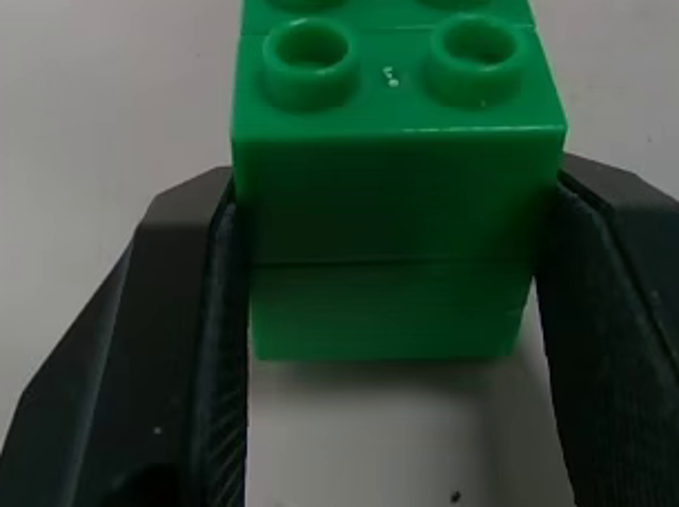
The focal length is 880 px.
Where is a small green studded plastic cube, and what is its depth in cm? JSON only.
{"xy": [399, 118], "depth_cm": 8.2}
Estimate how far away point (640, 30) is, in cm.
12.5
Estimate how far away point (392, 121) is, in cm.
8.2
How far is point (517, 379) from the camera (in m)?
0.09
